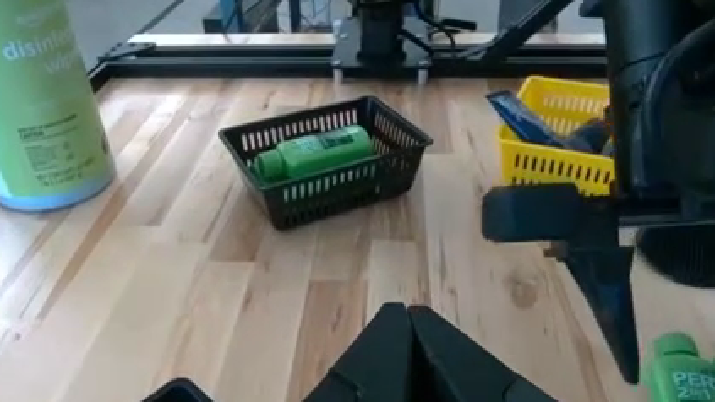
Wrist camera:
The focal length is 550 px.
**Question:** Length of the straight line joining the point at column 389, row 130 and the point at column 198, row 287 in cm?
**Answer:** around 22.7 cm

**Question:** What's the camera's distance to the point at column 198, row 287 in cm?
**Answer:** around 39.5 cm

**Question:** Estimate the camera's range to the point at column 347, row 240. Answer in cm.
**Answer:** around 43.8 cm

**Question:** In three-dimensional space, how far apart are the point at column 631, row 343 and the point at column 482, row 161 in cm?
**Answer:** around 29.7 cm

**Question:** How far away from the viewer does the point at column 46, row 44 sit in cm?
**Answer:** around 42.7 cm

